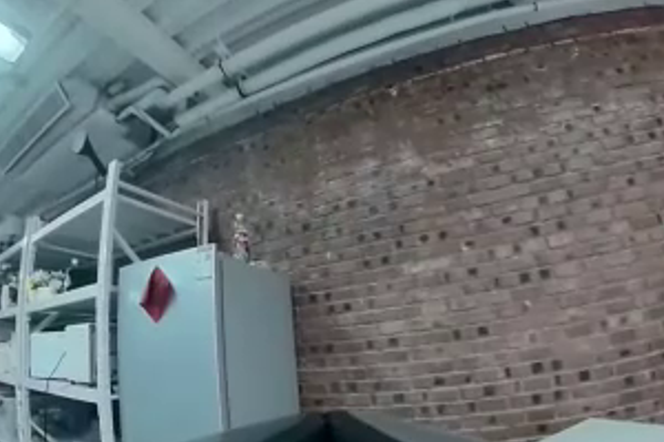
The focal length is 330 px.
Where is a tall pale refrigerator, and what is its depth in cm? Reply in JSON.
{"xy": [213, 365], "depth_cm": 94.1}
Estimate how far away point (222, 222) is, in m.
1.79
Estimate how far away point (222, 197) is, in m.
1.83
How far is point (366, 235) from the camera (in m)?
1.43
